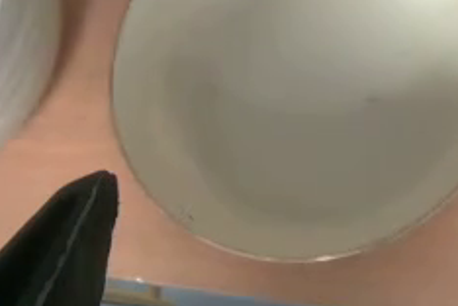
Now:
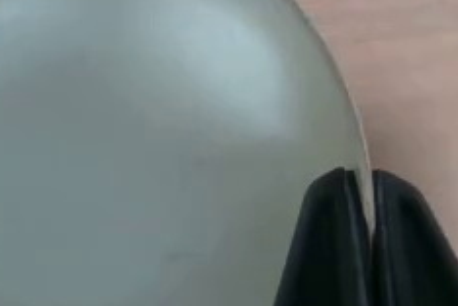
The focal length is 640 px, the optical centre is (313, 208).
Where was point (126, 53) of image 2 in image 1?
[390, 8]
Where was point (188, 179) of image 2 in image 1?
[417, 94]
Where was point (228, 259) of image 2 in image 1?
[434, 150]
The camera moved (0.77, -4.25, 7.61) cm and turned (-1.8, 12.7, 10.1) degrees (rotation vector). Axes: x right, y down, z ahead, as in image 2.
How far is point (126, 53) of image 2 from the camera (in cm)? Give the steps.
Same point in image 1: (390, 8)
Lens distortion: small
Without the rotation = (390, 8) rotated by (1.8, -12.7, -10.1) degrees = (210, -13)
Shift in x = 210 - 126 = 84 px
Pixels from centre = 210 - 313 = -103 px
Depth = (focal length · move right - pixels from centre · move ahead) / shift = (640 · 0.77 - (-103) · 7.61) / 84 = (492.8 - (-783.83)) / 84 = 1276.63 / 84 = 15.2 cm
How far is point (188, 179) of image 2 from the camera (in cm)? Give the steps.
Same point in image 1: (417, 94)
Lens distortion: small
Without the rotation = (417, 94) rotated by (1.8, -12.7, -10.1) degrees = (252, 70)
Shift in y = 70 - 179 = -109 px
Pixels from centre = 70 - 208 = -138 px
Depth = (focal length · move down - pixels from centre · move ahead) / shift = (640 · (-4.25) - (-138) · 7.61) / (-109) = (-2720 - (-1050.18)) / (-109) = -1669.82 / (-109) = 15.3 cm
